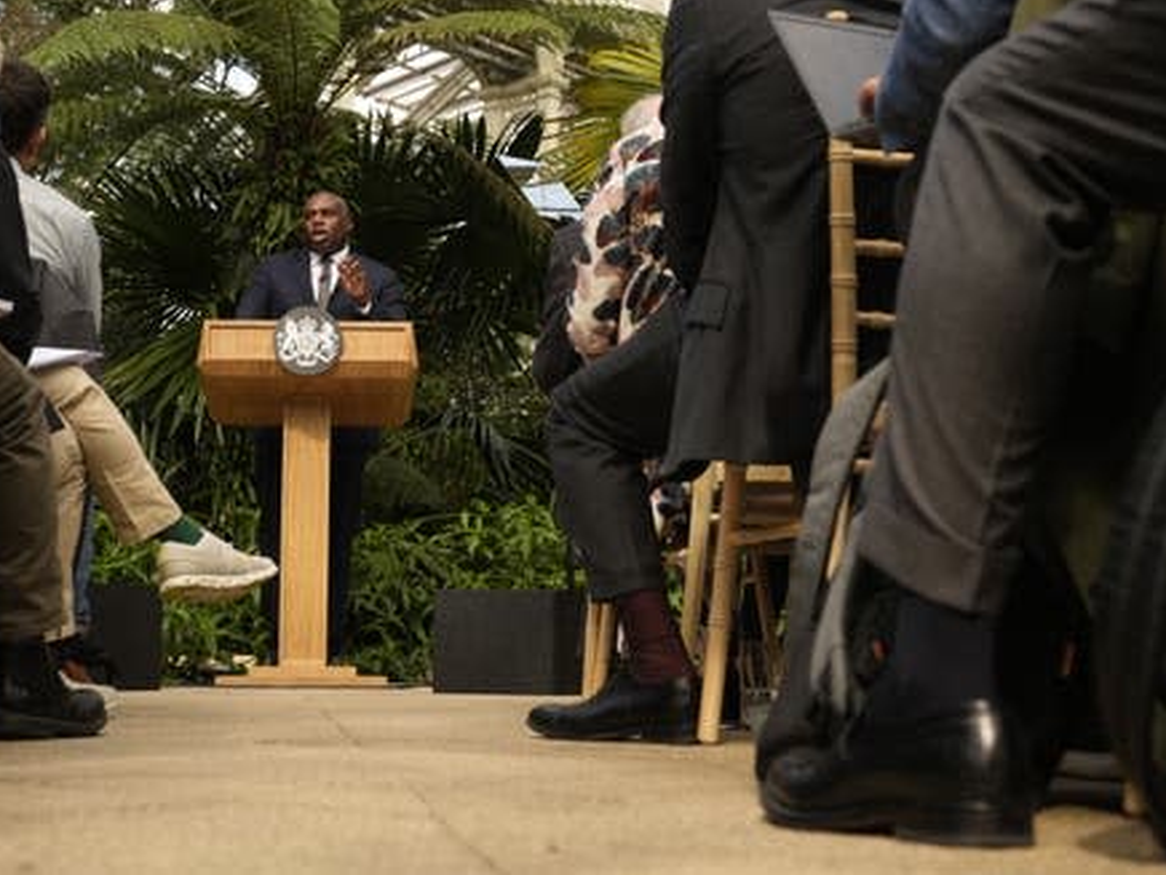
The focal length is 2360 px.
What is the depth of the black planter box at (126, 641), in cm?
751.6
